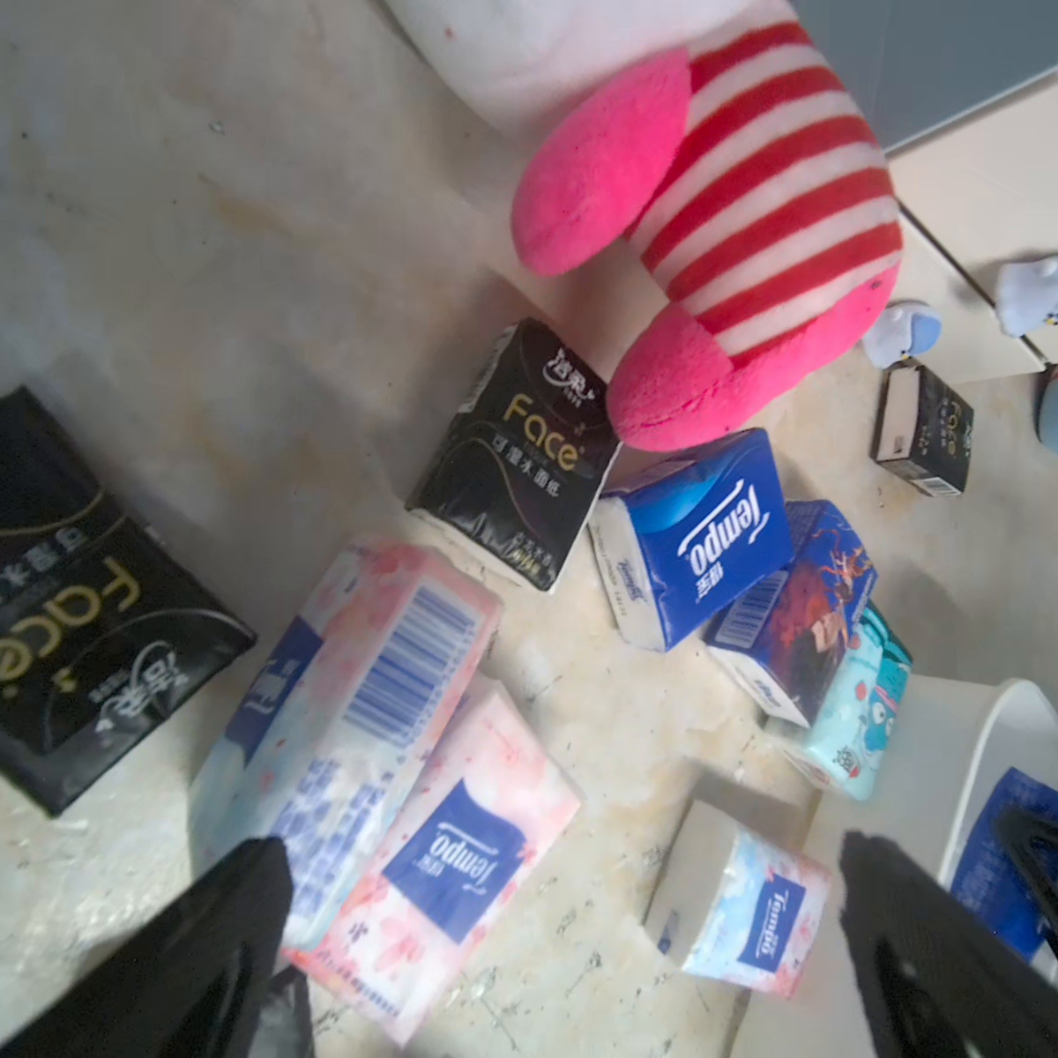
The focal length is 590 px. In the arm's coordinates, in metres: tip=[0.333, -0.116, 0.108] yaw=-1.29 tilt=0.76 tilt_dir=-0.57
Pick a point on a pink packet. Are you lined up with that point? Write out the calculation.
Pink packet: at (461, 842)
Where the gripper would land if it went straight down: (423, 743)
Offset right in the image ≈ 0.009 m
Offset up in the image ≈ -0.024 m
Image right, in the arm's axes = (cos(yaw), sin(yaw)) = (cos(-1.29), sin(-1.29)) = (0.277, -0.961)
Image up, in the arm's axes = (-sin(yaw), cos(yaw)) = (0.961, 0.277)
Move = offset right · image right + offset up · image up = 0.009 · (0.277, -0.961) + (-0.024) · (0.961, 0.277) = (-0.021, -0.015) m
Goal = tip + move = (0.333, -0.116) + (-0.021, -0.015) = (0.312, -0.131) m
Distance to move = √((-0.021)² + (-0.015)²) = 0.026 m
Lined up (within 0.02 m)? 0.026 ≥ 0.02, so no
